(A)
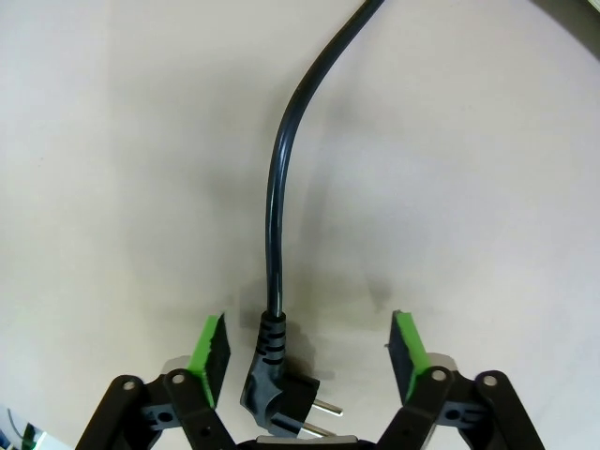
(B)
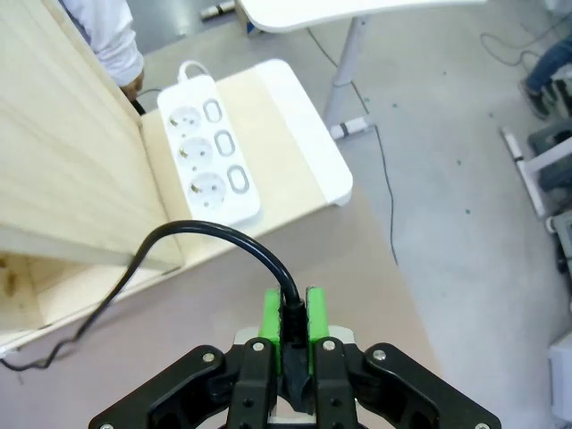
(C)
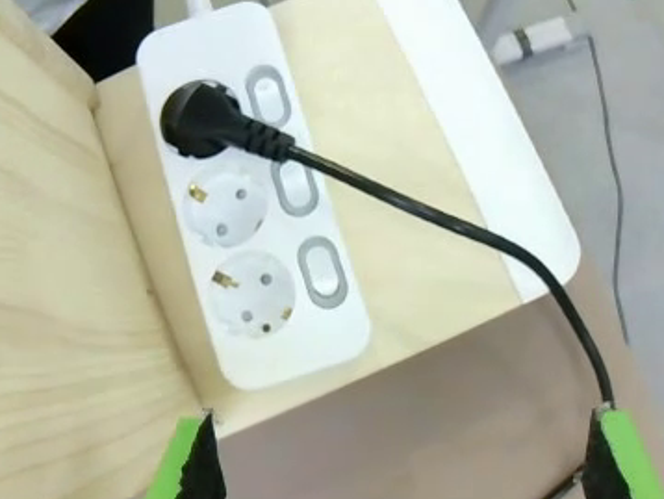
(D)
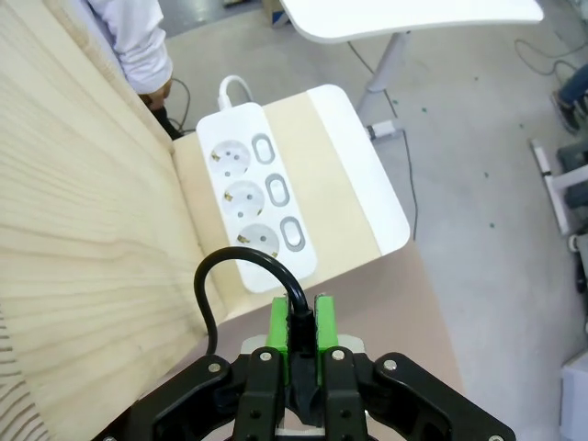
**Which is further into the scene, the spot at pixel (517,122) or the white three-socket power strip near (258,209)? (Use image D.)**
The spot at pixel (517,122).

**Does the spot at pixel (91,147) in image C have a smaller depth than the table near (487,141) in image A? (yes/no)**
No.

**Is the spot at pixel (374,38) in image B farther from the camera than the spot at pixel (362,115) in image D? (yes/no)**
Yes.

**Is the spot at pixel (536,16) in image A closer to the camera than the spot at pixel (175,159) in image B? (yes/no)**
Yes.

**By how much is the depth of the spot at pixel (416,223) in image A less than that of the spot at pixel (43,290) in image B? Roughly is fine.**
15 centimetres.

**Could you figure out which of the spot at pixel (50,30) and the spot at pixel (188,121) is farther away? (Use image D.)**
The spot at pixel (188,121).

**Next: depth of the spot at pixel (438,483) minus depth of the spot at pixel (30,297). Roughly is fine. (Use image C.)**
Roughly 17 centimetres.

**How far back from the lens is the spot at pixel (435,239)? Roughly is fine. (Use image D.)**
Roughly 133 centimetres.

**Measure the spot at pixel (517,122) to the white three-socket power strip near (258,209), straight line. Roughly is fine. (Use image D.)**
Roughly 178 centimetres.

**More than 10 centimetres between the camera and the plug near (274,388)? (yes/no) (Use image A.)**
Yes.

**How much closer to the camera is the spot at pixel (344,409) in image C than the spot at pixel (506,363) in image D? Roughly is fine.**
89 centimetres.

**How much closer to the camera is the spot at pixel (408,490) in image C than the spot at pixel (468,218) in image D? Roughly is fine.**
99 centimetres.

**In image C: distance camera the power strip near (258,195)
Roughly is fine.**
Roughly 29 centimetres.

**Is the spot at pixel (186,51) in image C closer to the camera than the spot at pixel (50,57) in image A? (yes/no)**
No.

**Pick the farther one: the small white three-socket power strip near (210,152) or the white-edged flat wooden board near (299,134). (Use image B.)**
The white-edged flat wooden board.

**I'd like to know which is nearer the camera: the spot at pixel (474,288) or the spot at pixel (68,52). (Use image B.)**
The spot at pixel (68,52).

